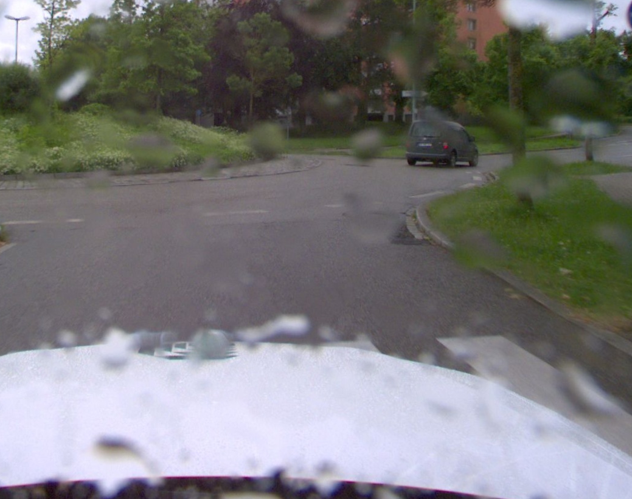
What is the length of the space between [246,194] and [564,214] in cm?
565

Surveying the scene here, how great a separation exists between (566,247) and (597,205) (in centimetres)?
356

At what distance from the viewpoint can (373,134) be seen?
58025mm

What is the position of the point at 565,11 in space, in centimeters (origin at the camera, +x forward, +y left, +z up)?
(521, -202, 197)

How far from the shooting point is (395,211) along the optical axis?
10.9 meters

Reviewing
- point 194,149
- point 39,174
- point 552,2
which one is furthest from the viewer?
point 194,149

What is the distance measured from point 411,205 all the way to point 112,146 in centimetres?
975

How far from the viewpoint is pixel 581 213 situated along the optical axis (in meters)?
9.78

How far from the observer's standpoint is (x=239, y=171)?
17.1 meters

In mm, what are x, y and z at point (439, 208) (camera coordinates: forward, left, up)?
(10435, -1896, 720)

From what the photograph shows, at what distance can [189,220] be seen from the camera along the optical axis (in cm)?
888

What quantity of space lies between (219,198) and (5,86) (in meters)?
12.8

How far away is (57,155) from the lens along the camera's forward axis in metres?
15.7

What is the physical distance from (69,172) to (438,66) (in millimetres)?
36220

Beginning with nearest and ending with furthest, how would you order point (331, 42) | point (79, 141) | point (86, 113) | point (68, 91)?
point (79, 141)
point (86, 113)
point (68, 91)
point (331, 42)

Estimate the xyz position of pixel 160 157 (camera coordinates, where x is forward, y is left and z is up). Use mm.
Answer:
(16752, 4586, 2552)

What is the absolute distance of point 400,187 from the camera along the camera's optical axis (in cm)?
1503

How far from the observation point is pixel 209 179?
15.2 m

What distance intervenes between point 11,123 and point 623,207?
16.7m

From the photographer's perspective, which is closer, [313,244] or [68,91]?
[313,244]

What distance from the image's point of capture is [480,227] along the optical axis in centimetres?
873

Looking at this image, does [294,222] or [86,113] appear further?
[86,113]

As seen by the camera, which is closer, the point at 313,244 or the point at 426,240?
the point at 313,244
